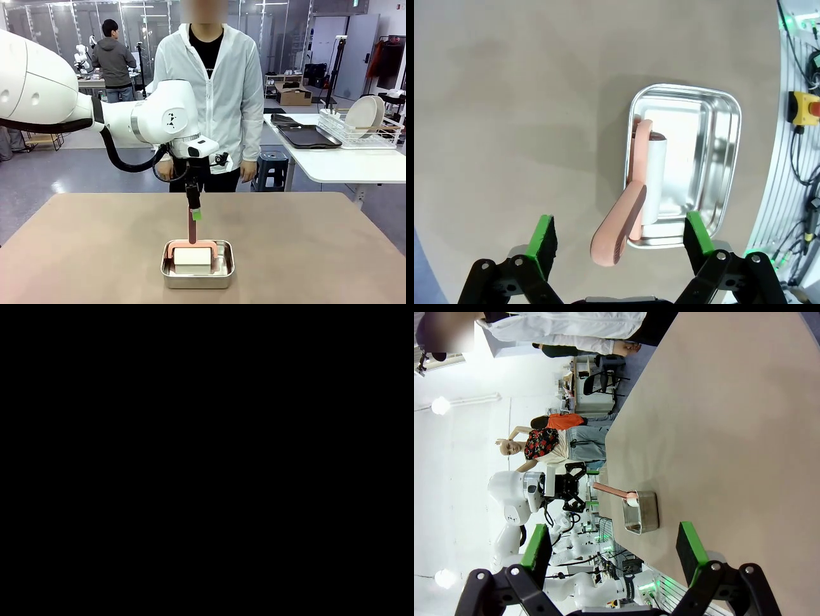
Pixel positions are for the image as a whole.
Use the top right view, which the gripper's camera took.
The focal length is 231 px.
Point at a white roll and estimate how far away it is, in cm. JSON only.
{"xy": [654, 180], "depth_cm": 24.6}
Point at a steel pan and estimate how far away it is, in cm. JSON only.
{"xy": [712, 164], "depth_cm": 28.0}
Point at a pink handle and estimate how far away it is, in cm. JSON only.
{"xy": [617, 234], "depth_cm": 13.6}
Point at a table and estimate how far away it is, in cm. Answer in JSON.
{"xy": [509, 127], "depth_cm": 25.8}
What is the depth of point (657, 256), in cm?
33.1
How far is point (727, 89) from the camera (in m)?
0.28
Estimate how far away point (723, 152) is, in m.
0.26
